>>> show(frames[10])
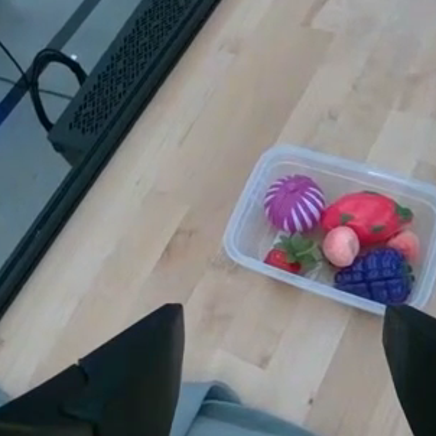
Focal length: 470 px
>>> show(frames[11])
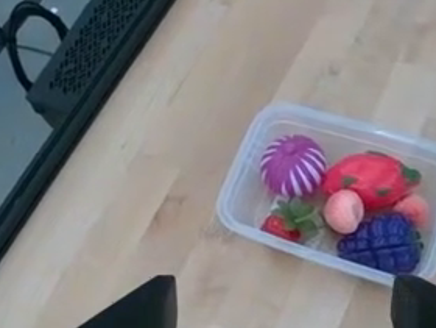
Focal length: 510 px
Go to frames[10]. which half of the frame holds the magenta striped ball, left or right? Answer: right
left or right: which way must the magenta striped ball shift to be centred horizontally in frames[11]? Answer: left
